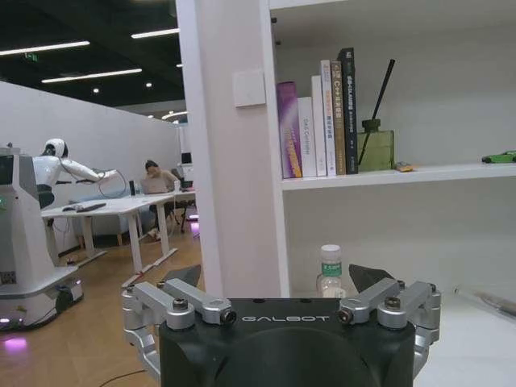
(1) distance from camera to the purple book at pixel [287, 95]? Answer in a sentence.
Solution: Measured from the camera, the purple book at pixel [287, 95] is 674 millimetres away.
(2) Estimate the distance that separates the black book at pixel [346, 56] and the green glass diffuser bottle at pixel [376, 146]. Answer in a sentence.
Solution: The green glass diffuser bottle at pixel [376, 146] lies at a distance from the black book at pixel [346, 56] of about 209 millimetres.
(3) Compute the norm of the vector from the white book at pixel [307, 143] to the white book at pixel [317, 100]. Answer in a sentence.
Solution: The actual distance between the white book at pixel [307, 143] and the white book at pixel [317, 100] is close to 92 millimetres.
